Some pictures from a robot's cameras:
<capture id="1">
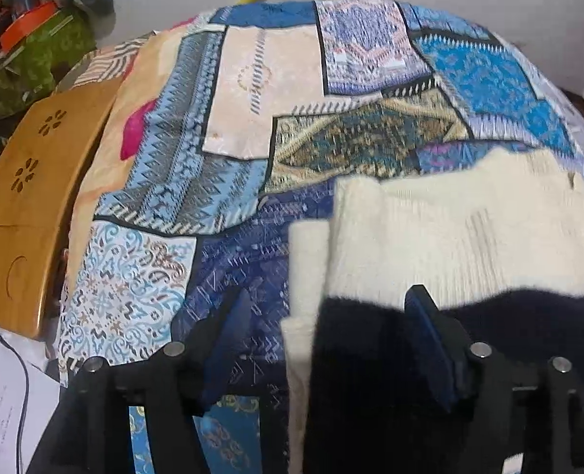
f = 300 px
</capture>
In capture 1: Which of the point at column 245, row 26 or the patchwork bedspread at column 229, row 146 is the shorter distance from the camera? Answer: The patchwork bedspread at column 229, row 146.
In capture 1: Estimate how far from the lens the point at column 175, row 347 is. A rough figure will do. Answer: 8 cm.
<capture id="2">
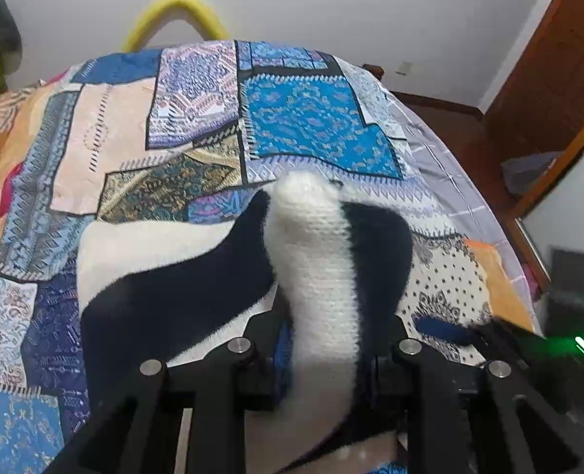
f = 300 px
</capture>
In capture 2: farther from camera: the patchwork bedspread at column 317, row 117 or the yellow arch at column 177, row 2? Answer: The yellow arch.
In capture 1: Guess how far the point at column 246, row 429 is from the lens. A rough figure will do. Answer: 16 cm.
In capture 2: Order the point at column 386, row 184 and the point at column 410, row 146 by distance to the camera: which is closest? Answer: The point at column 386, row 184.
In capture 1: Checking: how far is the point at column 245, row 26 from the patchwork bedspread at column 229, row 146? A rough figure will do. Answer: 28 cm.
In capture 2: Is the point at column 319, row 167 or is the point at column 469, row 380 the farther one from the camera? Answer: The point at column 319, row 167.
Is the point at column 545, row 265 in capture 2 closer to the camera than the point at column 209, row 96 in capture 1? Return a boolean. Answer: False
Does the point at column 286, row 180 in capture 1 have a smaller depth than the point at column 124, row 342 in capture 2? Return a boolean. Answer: False
